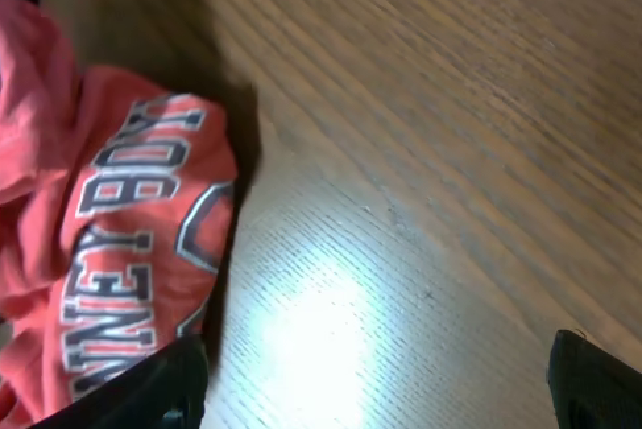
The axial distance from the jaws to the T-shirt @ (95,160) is 5.8 inches.
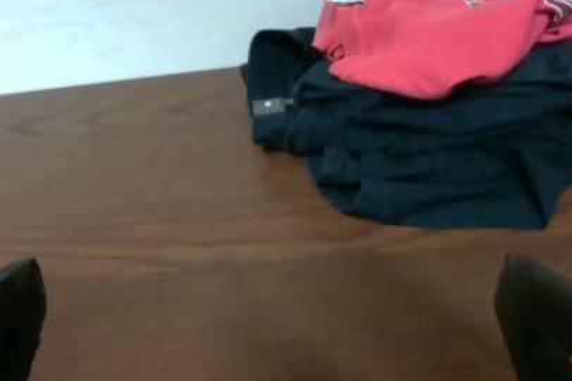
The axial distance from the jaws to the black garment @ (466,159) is 9.4 inches.
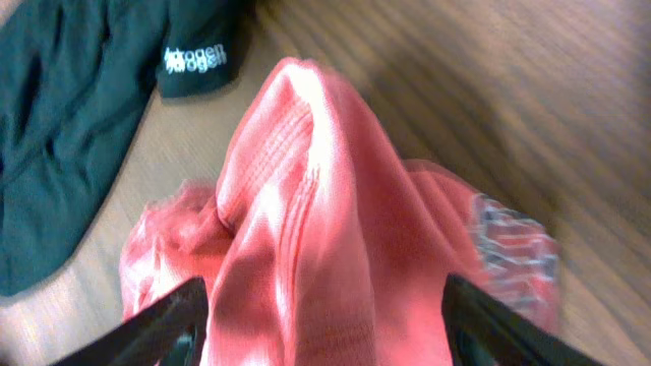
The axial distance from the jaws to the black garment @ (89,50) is 9.2 inches.
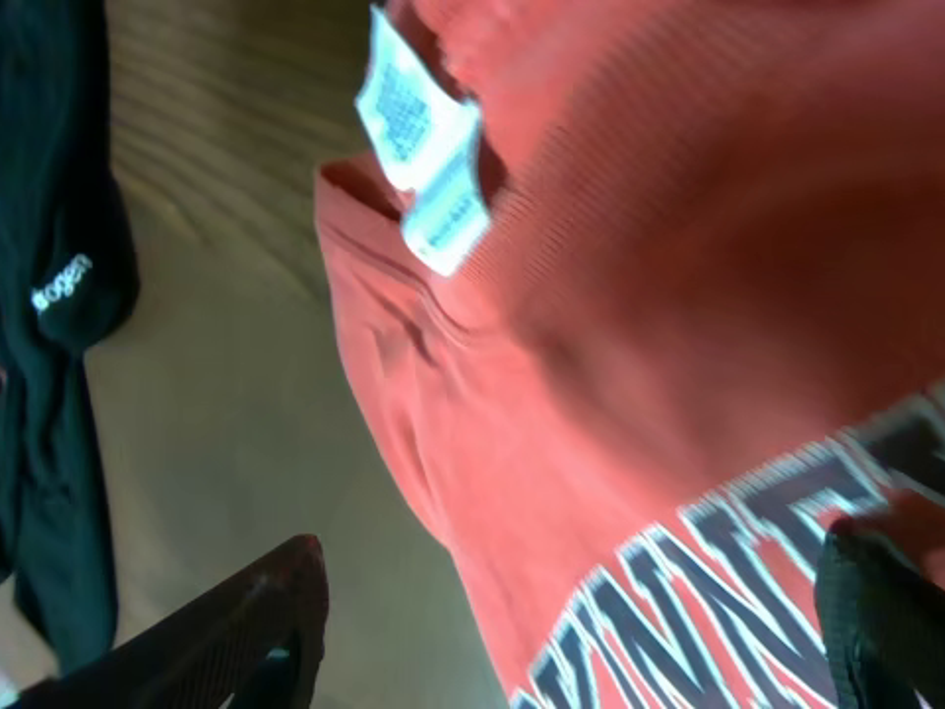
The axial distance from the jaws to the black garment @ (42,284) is 8.4 inches.
